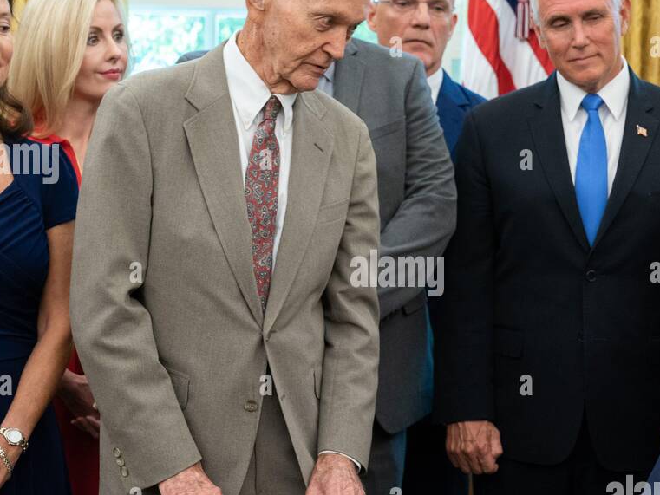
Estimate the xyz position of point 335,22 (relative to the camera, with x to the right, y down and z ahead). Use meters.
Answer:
(0.01, -0.41, 2.25)

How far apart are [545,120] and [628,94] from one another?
9.2 inches

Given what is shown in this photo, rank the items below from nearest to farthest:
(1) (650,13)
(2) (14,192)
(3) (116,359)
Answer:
(3) (116,359), (2) (14,192), (1) (650,13)

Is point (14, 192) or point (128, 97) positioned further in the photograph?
point (14, 192)

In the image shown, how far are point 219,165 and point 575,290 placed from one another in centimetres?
115

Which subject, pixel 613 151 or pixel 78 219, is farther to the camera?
pixel 613 151

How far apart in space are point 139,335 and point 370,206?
540 mm

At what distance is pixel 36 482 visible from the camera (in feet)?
8.82

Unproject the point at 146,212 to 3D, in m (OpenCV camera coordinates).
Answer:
(-0.33, -0.06, 2.22)

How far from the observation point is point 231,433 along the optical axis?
2.24 m

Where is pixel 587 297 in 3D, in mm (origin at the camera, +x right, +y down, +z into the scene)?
(641, 125, 2996)

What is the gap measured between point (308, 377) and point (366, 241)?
304 millimetres

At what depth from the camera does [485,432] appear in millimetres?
3063

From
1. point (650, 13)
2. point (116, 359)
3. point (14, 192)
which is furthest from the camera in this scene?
point (650, 13)

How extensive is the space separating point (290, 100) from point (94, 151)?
0.38m

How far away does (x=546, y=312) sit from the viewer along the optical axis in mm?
3040

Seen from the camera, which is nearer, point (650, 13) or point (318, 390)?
point (318, 390)

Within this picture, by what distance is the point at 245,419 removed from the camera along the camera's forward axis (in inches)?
88.5

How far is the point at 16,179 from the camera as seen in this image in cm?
269

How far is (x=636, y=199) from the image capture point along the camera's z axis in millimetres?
2991

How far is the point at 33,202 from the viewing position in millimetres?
2696

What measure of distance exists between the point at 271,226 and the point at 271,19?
1.24 ft

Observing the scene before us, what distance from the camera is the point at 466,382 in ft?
10.1
